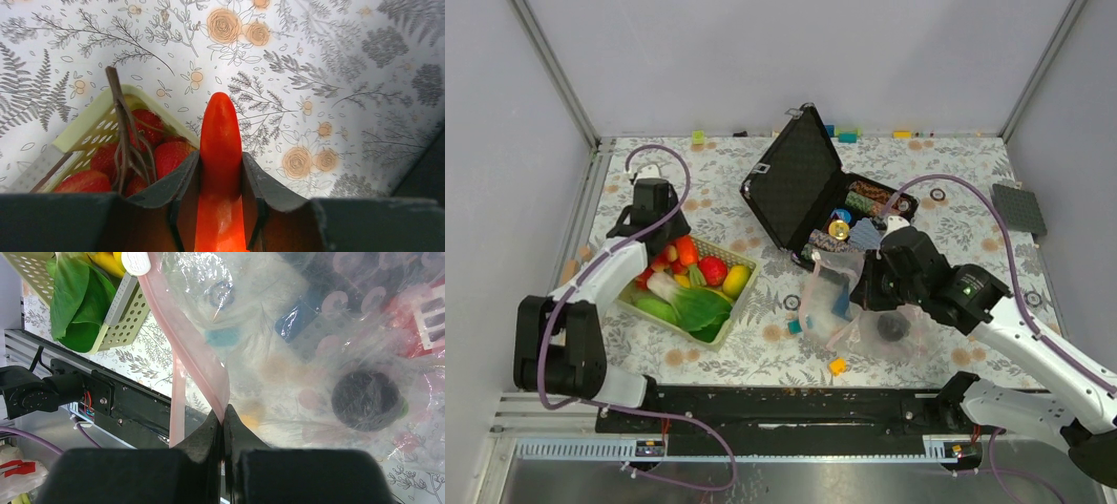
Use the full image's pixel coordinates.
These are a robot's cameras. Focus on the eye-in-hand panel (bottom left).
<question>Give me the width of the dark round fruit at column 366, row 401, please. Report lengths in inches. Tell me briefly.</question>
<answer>Best guess: 3.1 inches.</answer>
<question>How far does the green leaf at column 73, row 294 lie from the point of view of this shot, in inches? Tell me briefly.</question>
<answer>I'd say 11.8 inches.</answer>
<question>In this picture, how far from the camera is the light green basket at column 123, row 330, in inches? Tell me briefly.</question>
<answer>About 14.4 inches from the camera.</answer>
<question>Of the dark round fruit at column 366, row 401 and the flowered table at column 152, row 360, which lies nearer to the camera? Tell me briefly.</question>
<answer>The dark round fruit is in front.</answer>
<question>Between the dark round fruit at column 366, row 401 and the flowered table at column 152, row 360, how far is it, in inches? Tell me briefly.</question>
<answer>Close to 13.2 inches.</answer>
